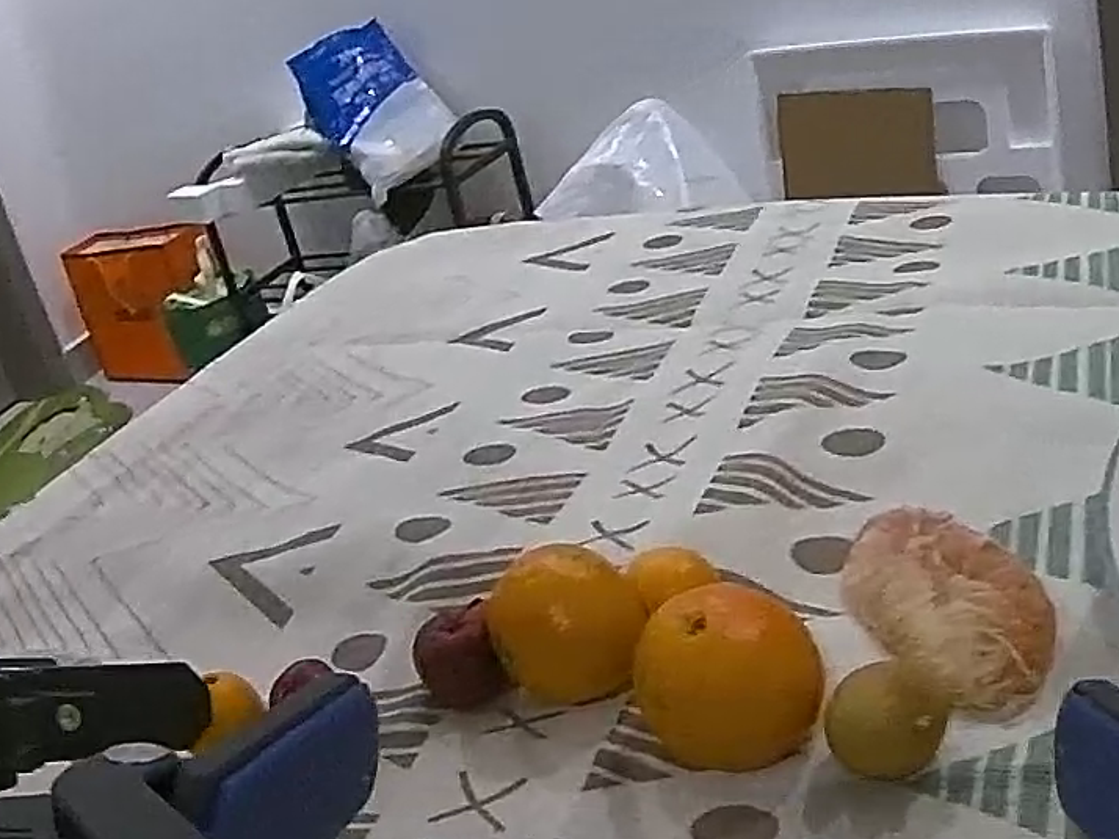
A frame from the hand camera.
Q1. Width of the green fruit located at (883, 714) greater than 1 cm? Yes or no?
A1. Yes

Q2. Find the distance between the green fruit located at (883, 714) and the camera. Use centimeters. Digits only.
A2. 23.4

